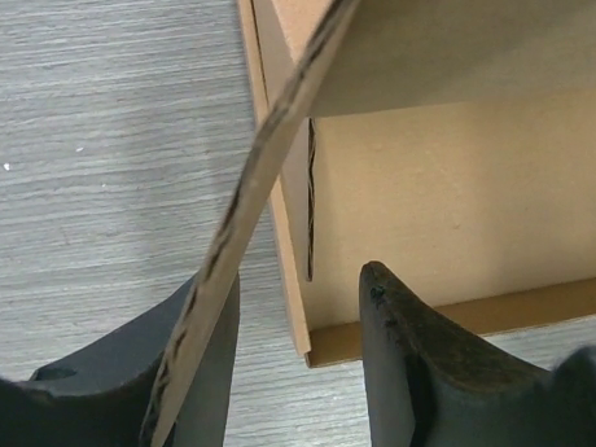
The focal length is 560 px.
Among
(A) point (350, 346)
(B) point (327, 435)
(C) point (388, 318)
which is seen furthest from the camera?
(B) point (327, 435)

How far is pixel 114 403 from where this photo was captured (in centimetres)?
5.5

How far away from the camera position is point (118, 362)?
8.0 centimetres

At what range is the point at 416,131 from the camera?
28.7cm

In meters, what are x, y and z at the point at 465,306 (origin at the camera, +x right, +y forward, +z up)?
(0.082, 0.274, -0.040)

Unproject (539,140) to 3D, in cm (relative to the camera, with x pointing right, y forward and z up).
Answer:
(12.7, 29.0, 4.4)

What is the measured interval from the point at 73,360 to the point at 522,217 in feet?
0.83

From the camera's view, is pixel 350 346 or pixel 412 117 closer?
pixel 350 346

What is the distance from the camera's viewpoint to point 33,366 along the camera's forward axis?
0.892ft

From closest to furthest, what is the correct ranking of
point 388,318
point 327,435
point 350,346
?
point 388,318
point 350,346
point 327,435

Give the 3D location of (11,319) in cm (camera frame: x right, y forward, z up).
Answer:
(-13.9, 27.3, -4.6)

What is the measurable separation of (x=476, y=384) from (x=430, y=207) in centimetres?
22.2

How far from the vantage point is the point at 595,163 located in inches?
11.44

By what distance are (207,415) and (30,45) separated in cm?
25.0

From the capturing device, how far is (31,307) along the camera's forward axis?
10.78 inches

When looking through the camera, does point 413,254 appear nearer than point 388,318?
No

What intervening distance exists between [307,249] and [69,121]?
137 millimetres

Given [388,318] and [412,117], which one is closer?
[388,318]

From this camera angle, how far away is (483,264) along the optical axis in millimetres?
283

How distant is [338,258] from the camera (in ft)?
0.92

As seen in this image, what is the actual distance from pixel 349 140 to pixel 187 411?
21.4 cm

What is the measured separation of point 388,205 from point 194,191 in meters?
0.10

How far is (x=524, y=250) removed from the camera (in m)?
0.28
